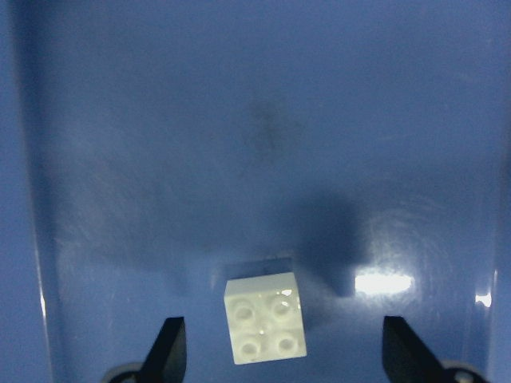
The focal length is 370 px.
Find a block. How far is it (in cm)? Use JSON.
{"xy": [263, 309], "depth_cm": 16.1}
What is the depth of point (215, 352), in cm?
18.6
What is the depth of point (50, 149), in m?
0.169
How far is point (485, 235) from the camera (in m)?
0.175
